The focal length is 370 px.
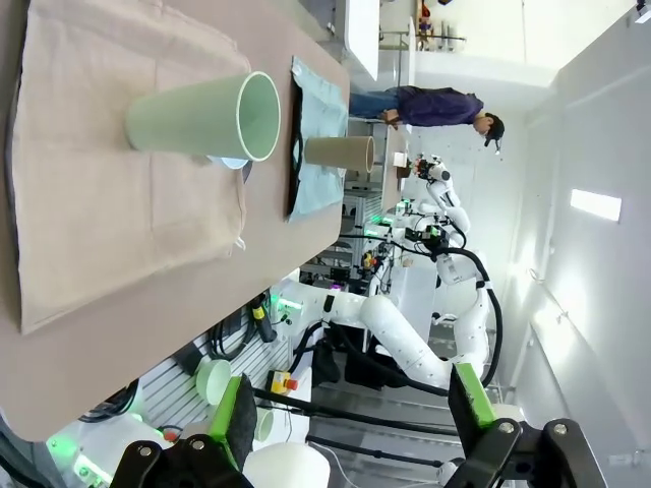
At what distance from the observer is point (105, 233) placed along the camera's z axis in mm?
348

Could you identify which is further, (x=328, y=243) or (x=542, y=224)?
(x=542, y=224)

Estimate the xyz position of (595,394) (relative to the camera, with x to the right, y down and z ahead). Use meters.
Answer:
(2.014, 1.079, 2.075)

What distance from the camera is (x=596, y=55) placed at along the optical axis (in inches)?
85.59

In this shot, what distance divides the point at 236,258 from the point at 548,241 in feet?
12.680

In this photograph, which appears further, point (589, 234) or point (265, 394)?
point (589, 234)

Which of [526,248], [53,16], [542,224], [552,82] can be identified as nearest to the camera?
[53,16]

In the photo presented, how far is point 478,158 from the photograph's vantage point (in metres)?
4.757

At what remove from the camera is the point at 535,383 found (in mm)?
3393

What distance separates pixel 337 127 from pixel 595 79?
2.769m

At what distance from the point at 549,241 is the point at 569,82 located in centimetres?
171.2

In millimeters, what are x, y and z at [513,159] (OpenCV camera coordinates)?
(2598, -1250, 4551)

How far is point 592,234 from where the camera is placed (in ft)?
8.313

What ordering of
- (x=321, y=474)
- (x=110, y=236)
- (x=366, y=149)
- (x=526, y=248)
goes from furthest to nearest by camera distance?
(x=526, y=248) > (x=366, y=149) > (x=321, y=474) > (x=110, y=236)

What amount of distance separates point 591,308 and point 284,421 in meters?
2.583

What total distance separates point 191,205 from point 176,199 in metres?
0.033

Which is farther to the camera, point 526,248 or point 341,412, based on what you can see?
point 526,248

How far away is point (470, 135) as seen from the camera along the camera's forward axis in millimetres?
4735

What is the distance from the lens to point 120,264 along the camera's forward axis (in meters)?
0.367

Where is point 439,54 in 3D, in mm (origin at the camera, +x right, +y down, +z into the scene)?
(1335, -2261, 3736)

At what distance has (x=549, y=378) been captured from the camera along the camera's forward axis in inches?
119.47

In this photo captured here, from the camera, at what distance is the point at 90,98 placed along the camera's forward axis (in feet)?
0.981

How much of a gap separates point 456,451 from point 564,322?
5.367ft
